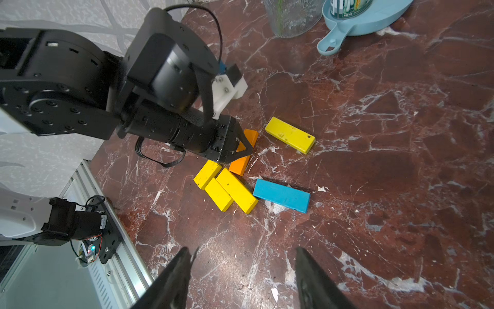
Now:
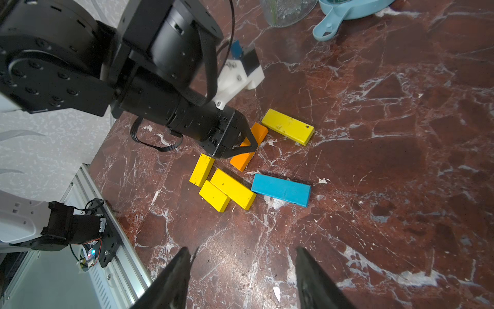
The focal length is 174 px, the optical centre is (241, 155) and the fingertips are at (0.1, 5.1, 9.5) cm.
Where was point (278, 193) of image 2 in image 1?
[278, 199]
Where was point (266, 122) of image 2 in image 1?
[269, 130]
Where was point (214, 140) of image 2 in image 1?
[216, 147]
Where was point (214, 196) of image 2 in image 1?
[219, 195]
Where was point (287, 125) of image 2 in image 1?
[290, 133]
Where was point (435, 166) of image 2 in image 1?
[427, 181]
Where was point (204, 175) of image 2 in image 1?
[208, 179]
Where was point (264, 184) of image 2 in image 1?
[265, 189]
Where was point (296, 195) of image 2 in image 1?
[296, 201]
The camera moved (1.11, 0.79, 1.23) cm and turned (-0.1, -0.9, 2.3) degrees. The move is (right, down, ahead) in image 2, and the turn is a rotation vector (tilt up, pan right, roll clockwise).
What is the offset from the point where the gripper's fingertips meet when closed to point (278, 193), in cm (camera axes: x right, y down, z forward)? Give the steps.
Match in image 1: (278, 199)
Lens distortion: small
Corrected for the turn = (278, 199) rotated by (0.1, 0.9, -2.3) degrees = (283, 197)
Shift in x = 283 - 278 = 5 px, too small to triangulate
Depth by eye ≈ 26.9 cm
Right of the camera ≈ 5.8 cm
Down from the camera ≈ 5.6 cm
Offset = (right, down, depth) - fingertips = (5.8, 5.6, 26.9) - (0.1, 5.1, 9.5) = (5.7, 0.5, 17.4) cm
If I closed now, would that point be between the fingertips? no
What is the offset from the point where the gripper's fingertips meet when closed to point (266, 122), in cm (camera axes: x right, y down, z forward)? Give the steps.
Match in image 1: (269, 130)
Lens distortion: small
Corrected for the turn = (269, 130) rotated by (0.1, 0.9, -2.3) degrees = (271, 128)
Shift in y = 128 - 122 = 6 px, too small to triangulate
Depth by eye ≈ 31.9 cm
Right of the camera ≈ 4.7 cm
Down from the camera ≈ -5.5 cm
Offset = (right, down, depth) - fingertips = (4.7, -5.5, 31.9) - (0.1, 5.1, 9.5) = (4.6, -10.6, 22.4) cm
If I closed now, would that point be between the fingertips? no
